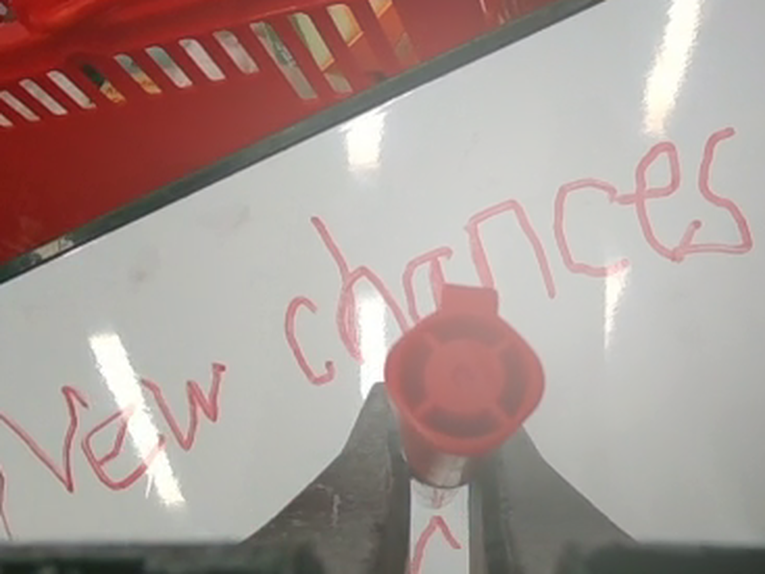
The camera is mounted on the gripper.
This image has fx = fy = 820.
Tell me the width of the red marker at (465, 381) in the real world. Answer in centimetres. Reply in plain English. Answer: The real-world width of the red marker at (465, 381) is close to 1.4 cm.
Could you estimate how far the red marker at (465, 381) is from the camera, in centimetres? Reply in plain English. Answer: Looking through the camera, the red marker at (465, 381) is about 7.5 cm away.
